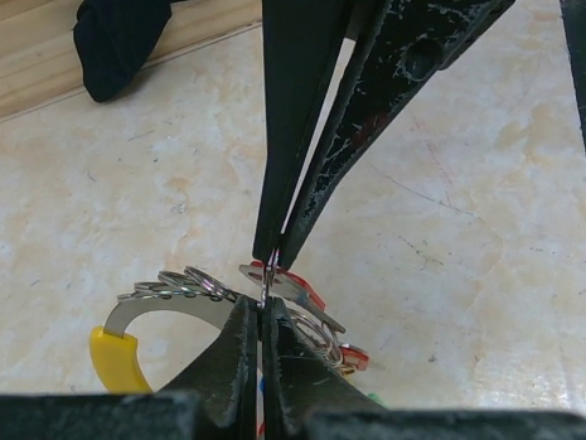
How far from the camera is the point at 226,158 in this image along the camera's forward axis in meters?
0.383

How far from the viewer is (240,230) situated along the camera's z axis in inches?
13.24

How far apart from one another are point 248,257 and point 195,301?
17.6cm

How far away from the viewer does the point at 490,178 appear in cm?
32.3

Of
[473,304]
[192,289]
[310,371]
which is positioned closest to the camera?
[310,371]

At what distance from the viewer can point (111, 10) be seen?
41.7 centimetres

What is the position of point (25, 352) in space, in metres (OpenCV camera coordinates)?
(-0.176, 0.087, 0.308)

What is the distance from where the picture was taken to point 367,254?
12.03 inches

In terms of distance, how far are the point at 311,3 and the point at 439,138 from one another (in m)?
0.268

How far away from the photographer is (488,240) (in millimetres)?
296

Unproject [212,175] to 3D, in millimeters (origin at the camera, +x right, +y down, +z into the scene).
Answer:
(-62, -33, 374)

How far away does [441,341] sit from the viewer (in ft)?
0.864

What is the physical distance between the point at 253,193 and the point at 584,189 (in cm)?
20.8

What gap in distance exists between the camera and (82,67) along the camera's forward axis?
0.446m

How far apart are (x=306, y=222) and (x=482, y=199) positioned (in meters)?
0.206

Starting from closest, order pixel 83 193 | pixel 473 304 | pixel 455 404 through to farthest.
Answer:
pixel 455 404
pixel 473 304
pixel 83 193

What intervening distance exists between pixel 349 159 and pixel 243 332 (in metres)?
0.051

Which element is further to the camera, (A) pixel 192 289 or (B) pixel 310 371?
(A) pixel 192 289

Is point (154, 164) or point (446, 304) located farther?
point (154, 164)

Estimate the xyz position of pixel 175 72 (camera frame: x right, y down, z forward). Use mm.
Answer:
(-112, -140, 469)

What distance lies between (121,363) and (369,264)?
0.570ft

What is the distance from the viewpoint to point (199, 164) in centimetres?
38.5

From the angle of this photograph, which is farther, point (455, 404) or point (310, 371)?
point (455, 404)
